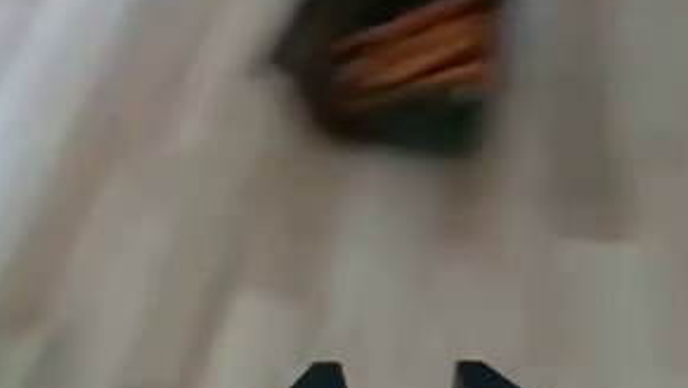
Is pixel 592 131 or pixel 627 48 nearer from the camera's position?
pixel 592 131

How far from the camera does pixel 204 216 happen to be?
38.0 centimetres

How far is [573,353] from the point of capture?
31.2cm

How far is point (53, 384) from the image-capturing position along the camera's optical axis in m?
0.33

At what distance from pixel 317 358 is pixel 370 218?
7.8 cm

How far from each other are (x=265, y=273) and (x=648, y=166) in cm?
19.1

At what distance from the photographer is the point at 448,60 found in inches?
16.52

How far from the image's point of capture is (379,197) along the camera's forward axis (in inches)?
14.82

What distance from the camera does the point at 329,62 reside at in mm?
385

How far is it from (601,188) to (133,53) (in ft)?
0.92

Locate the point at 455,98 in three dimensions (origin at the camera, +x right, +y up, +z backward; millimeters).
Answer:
(58, 49, -407)

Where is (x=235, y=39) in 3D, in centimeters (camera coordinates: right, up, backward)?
(-6.5, 9.1, -46.7)

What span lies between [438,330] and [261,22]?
0.24 m

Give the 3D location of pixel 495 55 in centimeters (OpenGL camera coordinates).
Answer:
(8.3, 7.5, -43.4)

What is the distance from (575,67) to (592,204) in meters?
0.10

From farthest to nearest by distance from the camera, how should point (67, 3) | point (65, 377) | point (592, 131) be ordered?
1. point (67, 3)
2. point (592, 131)
3. point (65, 377)

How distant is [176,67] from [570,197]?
0.779 ft

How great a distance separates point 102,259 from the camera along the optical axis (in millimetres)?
368

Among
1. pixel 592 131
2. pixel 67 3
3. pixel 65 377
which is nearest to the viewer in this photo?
pixel 65 377

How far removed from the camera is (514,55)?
0.43 meters

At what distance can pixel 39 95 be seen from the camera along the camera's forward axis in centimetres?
45.2

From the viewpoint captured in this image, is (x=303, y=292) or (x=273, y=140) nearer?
(x=303, y=292)
